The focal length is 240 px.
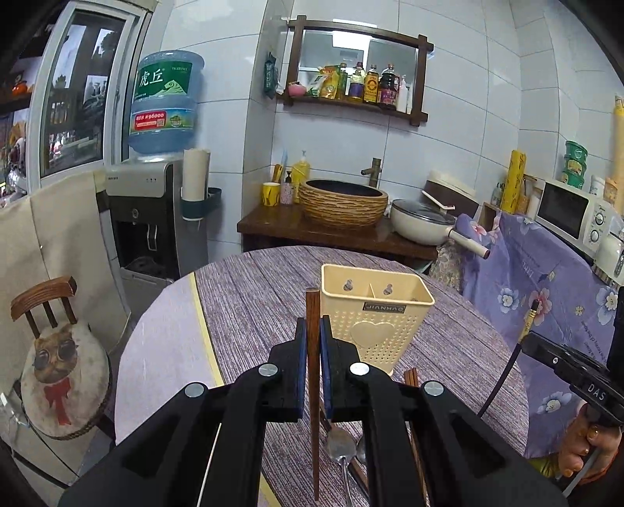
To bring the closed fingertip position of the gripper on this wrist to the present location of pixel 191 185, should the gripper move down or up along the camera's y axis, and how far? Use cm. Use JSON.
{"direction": "up", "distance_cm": 27.4}

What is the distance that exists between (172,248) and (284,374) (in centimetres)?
79.2

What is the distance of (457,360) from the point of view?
14.29 inches

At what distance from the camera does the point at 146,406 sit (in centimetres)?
21.8

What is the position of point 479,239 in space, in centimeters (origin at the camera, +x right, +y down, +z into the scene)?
(63.6, -8.5, 75.3)

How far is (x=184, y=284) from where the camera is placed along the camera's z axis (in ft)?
1.543

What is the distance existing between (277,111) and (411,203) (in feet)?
2.662

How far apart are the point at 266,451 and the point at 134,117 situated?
933 mm

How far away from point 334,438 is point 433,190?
1085 millimetres

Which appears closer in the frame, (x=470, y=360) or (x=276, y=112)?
(x=470, y=360)

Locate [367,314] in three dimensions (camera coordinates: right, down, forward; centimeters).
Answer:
(6.4, 6.1, 26.9)

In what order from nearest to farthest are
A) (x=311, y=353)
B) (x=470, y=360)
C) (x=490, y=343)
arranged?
(x=311, y=353) < (x=470, y=360) < (x=490, y=343)

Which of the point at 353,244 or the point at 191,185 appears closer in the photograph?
the point at 191,185

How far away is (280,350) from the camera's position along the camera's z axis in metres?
0.095

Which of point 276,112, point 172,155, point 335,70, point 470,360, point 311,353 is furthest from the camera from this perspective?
point 276,112

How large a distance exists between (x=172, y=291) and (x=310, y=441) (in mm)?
390

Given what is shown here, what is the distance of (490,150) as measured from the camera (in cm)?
99.8

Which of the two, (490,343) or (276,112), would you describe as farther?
(276,112)

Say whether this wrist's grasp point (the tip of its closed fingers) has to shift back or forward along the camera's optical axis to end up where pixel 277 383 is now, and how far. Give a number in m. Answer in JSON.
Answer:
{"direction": "back", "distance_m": 0.054}

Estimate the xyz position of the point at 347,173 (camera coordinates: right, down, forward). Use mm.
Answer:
(181, -459, 1175)

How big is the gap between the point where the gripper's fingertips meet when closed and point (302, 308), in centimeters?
34.0

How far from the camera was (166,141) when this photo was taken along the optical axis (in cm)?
61.6

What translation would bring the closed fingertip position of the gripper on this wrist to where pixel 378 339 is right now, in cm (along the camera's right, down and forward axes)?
(8.5, 6.5, 15.8)

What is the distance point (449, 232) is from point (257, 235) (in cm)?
73.2

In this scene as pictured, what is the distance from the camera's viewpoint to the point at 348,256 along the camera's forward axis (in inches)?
27.50

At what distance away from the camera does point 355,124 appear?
105.6cm

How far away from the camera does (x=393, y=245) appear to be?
847 millimetres
